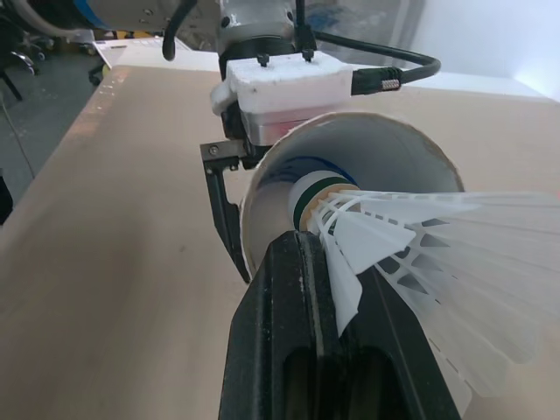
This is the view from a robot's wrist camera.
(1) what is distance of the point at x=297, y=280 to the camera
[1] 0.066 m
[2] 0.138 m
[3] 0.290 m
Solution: [1]
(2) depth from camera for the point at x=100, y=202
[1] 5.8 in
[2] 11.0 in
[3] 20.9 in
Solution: [2]
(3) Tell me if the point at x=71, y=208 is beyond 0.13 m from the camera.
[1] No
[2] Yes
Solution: [2]
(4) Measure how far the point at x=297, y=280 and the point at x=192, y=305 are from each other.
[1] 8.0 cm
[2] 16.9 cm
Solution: [2]
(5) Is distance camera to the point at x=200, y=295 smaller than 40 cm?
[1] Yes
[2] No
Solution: [1]
